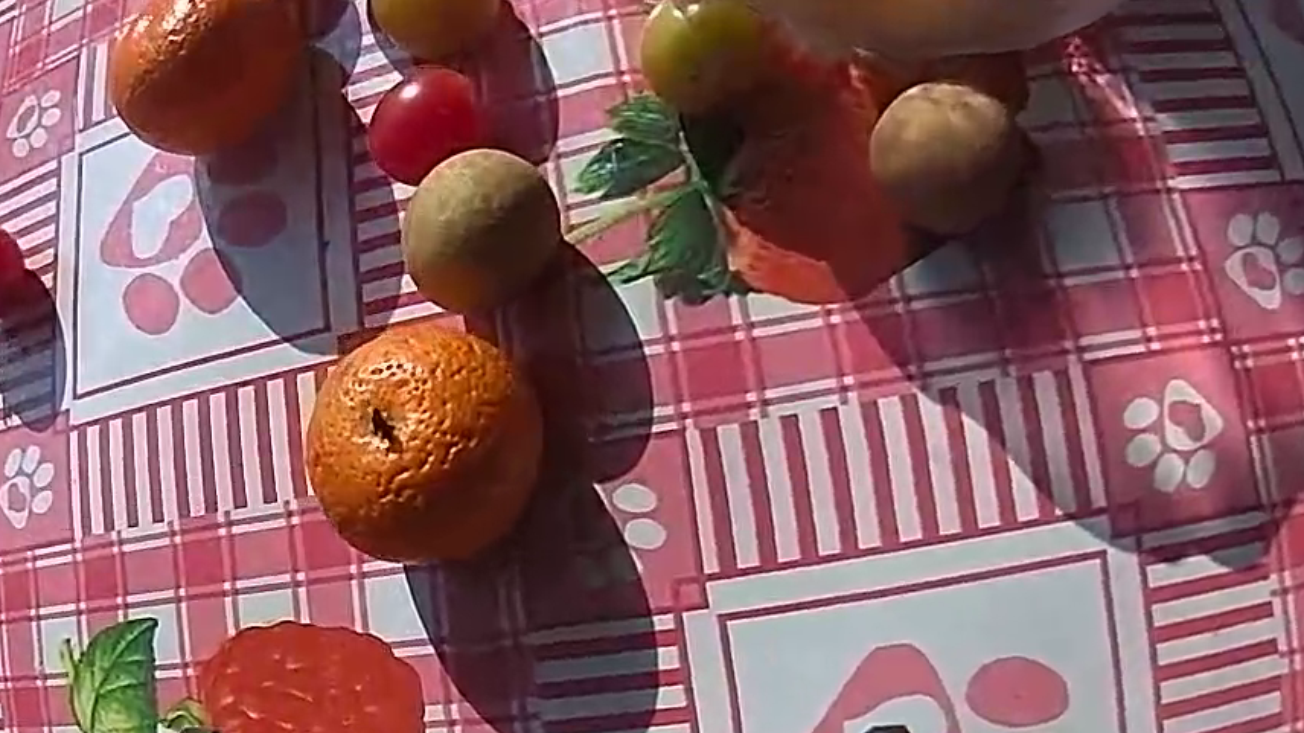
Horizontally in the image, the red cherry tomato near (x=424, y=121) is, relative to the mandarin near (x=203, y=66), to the right.
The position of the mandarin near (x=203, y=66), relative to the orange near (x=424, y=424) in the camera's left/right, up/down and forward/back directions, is 4.5 centimeters left, 6.9 centimeters up and 2.0 centimeters forward.
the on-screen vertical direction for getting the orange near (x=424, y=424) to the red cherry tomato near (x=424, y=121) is up
